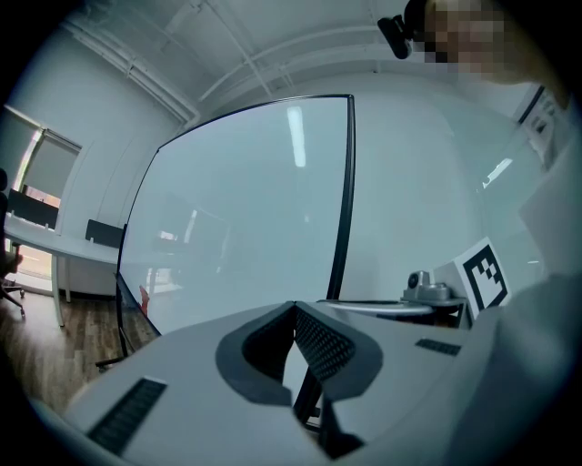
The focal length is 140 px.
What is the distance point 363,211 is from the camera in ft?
1.976

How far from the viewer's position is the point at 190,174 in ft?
2.048

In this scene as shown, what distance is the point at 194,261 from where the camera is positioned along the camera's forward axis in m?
0.555

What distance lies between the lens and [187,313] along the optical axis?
20.21 inches

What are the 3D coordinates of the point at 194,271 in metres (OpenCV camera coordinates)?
(-0.453, 0.181, 0.547)

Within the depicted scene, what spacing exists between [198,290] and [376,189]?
0.984 metres

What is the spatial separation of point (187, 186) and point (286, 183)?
1.763 feet

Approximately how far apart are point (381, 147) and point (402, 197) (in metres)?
0.334

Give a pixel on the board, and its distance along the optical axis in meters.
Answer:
[236,218], 0.578 meters

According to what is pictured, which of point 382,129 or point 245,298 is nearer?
point 245,298

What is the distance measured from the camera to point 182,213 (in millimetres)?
593

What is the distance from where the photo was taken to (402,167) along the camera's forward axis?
638 mm

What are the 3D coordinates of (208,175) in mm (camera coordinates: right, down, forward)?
(-429, -298, 616)

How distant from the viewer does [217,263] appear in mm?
552

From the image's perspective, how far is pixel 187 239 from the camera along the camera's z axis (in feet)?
1.876

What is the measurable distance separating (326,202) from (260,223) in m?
0.300
